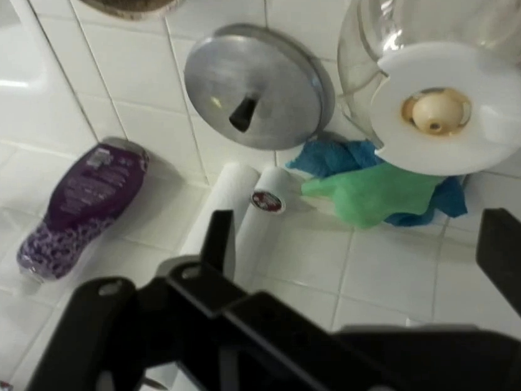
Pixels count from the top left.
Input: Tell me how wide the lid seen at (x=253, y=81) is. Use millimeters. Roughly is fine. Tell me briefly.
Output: Just about 151 millimetres.
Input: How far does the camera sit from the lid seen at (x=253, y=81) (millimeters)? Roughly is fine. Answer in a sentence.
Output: The depth is 467 millimetres.
